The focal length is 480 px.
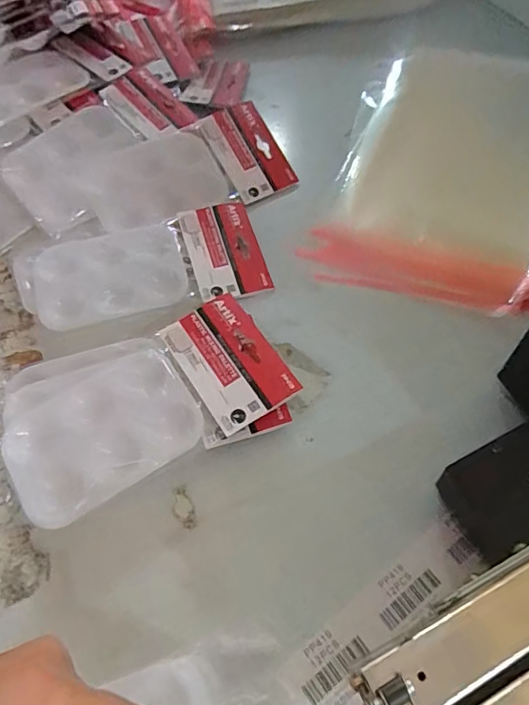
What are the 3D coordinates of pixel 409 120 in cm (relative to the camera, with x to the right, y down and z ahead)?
(16.2, -25.7, 53.2)

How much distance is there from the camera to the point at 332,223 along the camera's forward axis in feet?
1.494

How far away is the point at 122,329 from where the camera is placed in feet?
1.320

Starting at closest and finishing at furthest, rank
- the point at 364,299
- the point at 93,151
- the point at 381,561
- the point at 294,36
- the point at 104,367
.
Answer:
the point at 381,561, the point at 104,367, the point at 364,299, the point at 93,151, the point at 294,36

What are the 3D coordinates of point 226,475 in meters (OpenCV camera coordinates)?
(-0.026, 0.087, 0.342)

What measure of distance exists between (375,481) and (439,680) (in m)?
0.157

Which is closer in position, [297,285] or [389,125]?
[297,285]

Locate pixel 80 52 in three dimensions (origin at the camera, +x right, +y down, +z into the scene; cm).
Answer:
(-19.3, -31.5, 51.9)

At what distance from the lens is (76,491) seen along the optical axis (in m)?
0.315

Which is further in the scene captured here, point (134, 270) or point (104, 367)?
point (134, 270)

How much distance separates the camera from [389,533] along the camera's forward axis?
0.314 meters

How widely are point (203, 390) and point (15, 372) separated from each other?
166 millimetres

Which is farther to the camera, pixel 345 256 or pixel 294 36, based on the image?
pixel 294 36

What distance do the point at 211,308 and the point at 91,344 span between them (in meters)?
0.106

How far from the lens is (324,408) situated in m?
0.366

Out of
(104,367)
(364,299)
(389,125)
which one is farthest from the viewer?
(389,125)

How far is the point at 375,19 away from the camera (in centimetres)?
59.3

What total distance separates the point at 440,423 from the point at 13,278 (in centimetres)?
39.1

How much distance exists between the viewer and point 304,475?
1.111ft

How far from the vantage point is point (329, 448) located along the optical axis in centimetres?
34.8

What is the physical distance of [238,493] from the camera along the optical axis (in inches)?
13.22

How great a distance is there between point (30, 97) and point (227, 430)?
38.1cm

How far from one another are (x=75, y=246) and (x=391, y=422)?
0.309m
